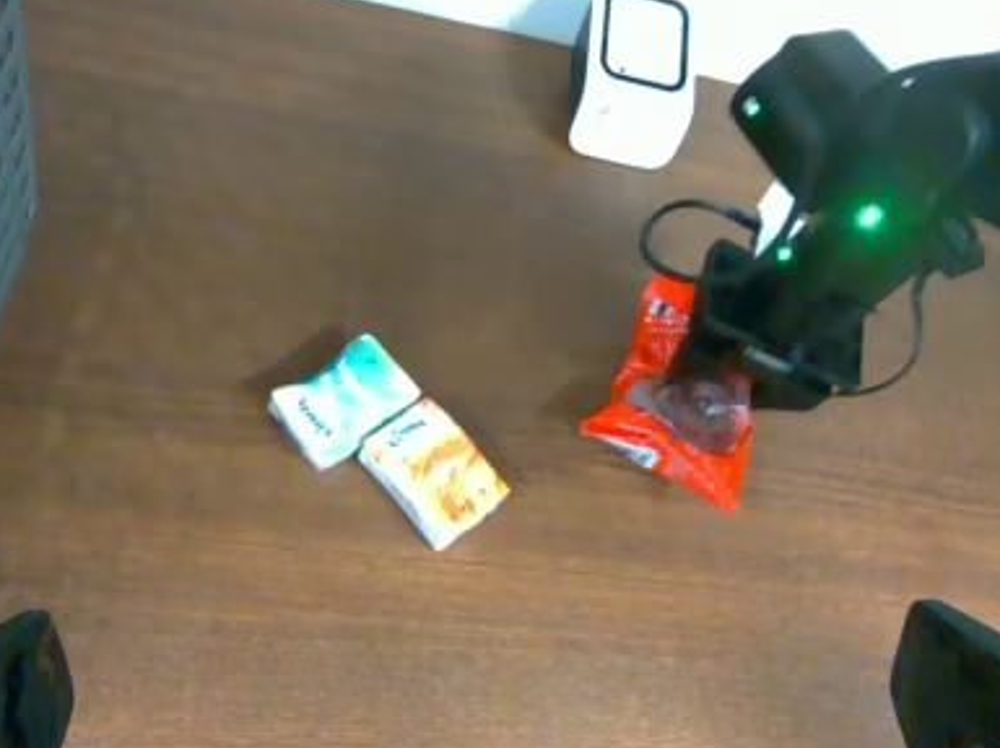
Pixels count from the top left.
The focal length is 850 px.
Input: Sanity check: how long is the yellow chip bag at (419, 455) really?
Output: 7.6 cm.
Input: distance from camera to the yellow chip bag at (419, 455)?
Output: Somewhere near 48.4 cm.
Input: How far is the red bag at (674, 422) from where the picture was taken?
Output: Roughly 51.1 cm.
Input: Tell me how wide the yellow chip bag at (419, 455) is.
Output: roughly 5.4 cm
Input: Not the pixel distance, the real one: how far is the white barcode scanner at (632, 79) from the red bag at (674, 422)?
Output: Estimated: 28.8 cm.
